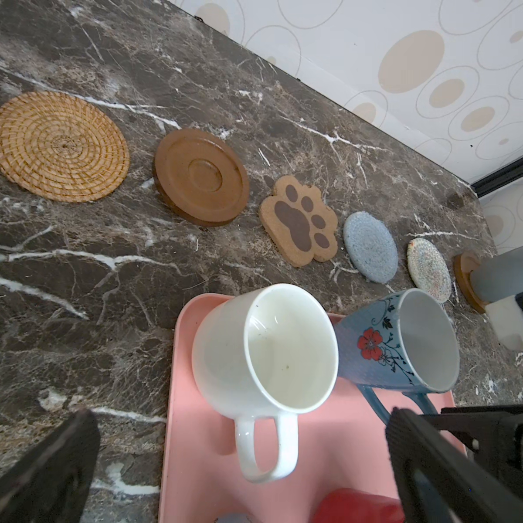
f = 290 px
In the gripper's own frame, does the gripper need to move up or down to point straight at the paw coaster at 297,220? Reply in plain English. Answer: Go down.
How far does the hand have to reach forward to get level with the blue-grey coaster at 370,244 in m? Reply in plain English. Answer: Close to 0.331 m.
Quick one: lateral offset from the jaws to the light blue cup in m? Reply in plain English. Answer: Looks like 0.123 m right.
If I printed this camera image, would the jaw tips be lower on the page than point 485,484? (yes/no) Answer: No.
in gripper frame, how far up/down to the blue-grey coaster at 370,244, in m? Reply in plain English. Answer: Shift 0.083 m down.
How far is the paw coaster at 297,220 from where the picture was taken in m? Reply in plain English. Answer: Around 0.370 m.
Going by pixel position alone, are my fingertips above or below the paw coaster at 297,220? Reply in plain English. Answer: In the picture, the fingertips are below the paw coaster at 297,220.
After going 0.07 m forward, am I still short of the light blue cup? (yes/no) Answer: yes
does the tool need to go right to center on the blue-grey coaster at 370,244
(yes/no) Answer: yes
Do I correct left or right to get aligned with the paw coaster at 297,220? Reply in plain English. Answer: Right, I think.
